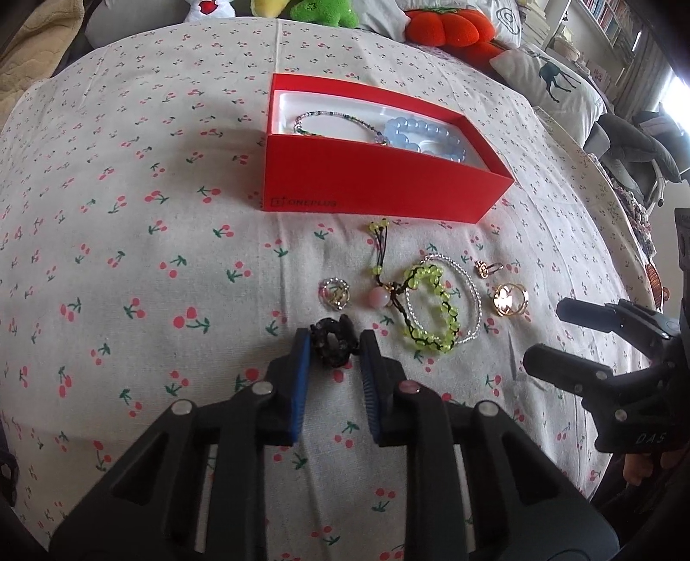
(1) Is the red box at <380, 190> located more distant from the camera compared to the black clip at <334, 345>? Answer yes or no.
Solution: yes
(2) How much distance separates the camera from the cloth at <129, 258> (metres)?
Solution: 0.116 metres
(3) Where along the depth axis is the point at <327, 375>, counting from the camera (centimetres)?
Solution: 11.9 centimetres
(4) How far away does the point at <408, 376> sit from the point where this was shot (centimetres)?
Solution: 12.7 centimetres
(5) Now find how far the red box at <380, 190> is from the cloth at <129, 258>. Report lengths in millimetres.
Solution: 154 millimetres
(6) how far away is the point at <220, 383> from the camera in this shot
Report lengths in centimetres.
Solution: 10.5 centimetres
